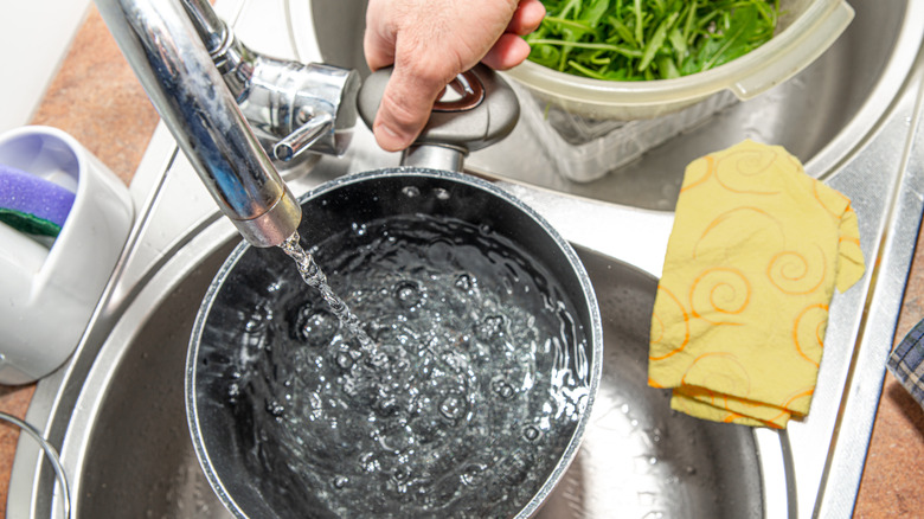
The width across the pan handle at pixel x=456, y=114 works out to 35 mm.
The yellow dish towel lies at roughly 430 mm from the camera.
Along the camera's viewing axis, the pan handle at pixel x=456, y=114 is 414 mm out.
